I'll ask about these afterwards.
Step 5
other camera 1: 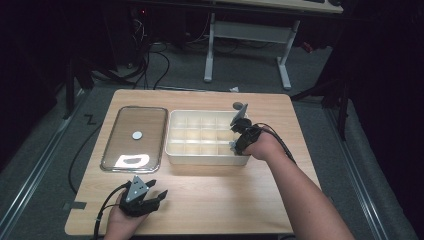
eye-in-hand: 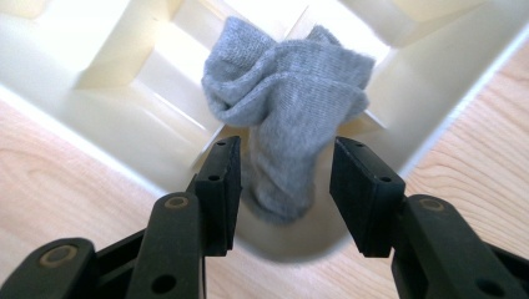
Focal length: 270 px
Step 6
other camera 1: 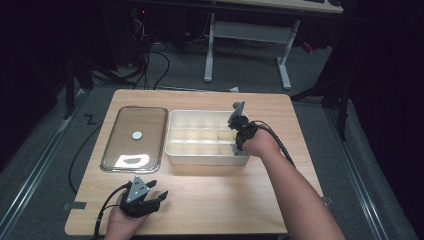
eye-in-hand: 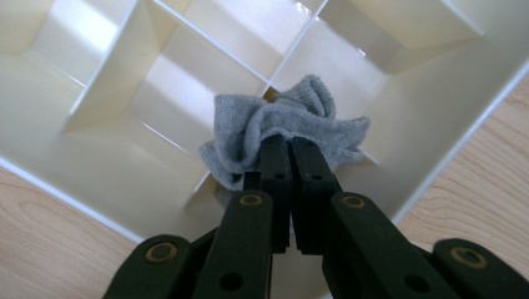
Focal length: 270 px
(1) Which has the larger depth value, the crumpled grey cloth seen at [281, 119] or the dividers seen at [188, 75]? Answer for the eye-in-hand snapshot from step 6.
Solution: dividers
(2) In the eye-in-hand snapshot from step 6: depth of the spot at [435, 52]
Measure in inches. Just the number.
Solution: 5.0
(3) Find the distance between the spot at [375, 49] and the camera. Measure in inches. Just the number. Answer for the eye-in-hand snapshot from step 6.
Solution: 5.9
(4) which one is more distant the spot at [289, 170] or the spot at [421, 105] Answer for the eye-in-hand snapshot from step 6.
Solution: spot at [421, 105]
